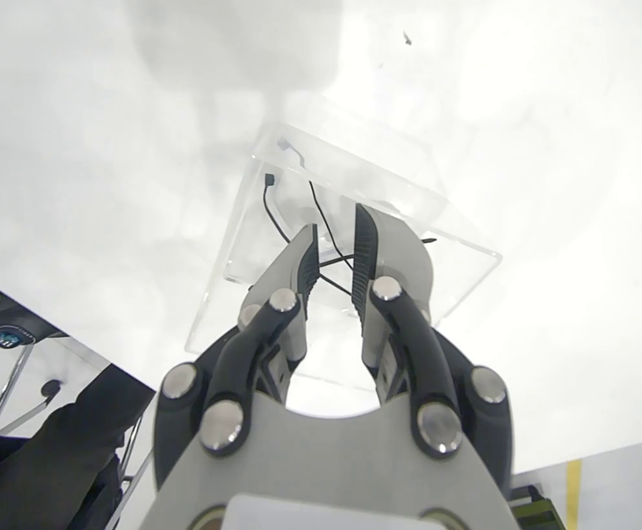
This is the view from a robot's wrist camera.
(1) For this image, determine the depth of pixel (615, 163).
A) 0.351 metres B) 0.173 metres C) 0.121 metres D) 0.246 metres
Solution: C)
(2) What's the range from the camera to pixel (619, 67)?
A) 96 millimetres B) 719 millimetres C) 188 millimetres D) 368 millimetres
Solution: A)
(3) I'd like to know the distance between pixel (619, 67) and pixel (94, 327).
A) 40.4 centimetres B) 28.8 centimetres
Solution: B)
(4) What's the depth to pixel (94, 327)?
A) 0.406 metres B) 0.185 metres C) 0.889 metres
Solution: B)
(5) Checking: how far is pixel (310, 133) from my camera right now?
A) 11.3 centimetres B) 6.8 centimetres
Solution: A)
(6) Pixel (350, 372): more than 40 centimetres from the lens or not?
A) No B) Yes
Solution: A)
